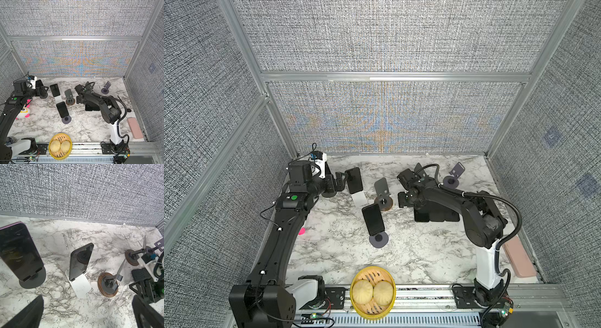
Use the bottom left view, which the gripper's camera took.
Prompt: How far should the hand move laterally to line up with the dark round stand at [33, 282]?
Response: left by 18.2 centimeters

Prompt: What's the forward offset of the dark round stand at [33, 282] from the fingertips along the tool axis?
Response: 17.2 centimeters

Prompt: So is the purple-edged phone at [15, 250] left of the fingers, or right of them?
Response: left

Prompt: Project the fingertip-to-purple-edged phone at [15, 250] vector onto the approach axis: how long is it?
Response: 12.7 centimeters

